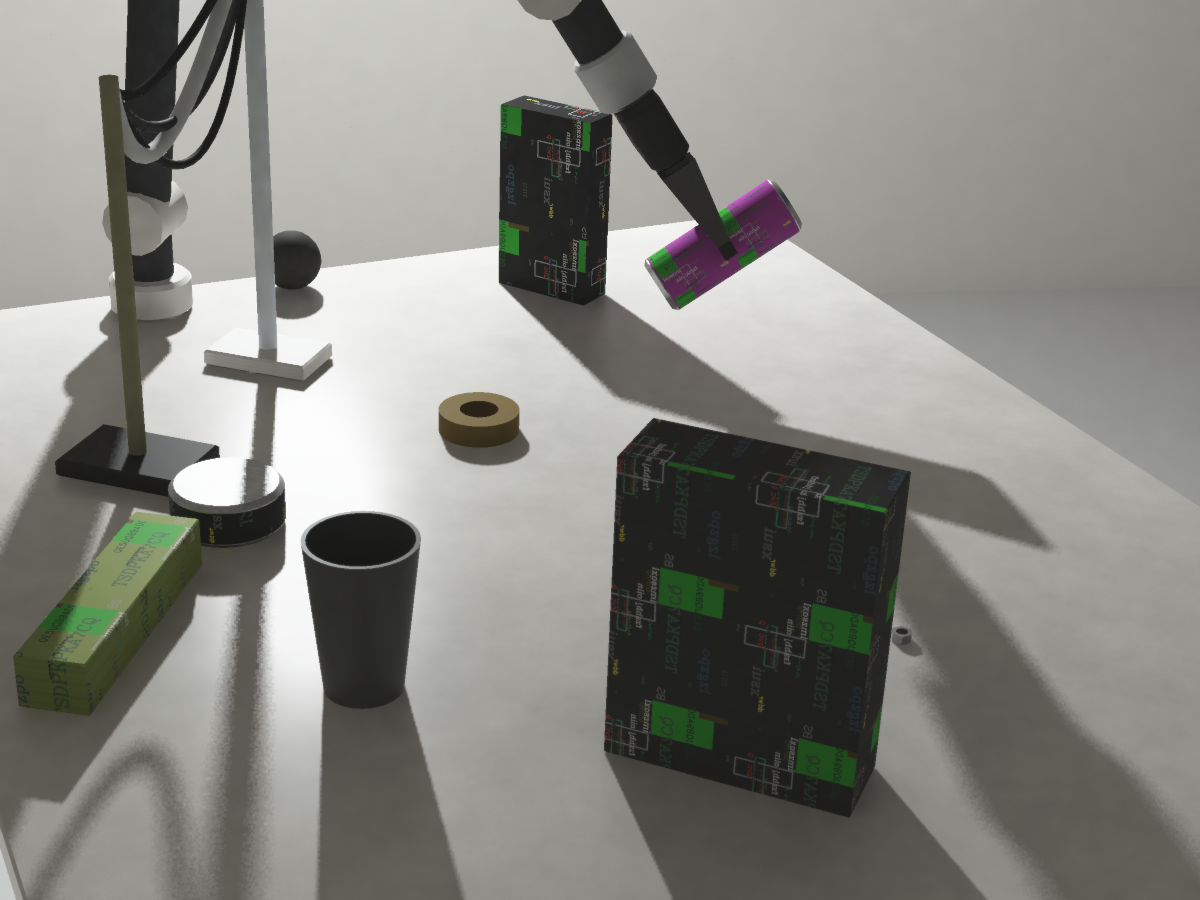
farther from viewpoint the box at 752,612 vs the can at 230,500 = The can
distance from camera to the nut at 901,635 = 1.32 m
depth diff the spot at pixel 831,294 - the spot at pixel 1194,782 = 0.71 m
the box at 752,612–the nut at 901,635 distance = 0.24 m
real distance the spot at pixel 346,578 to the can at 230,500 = 0.25 m
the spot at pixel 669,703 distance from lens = 1.16 m
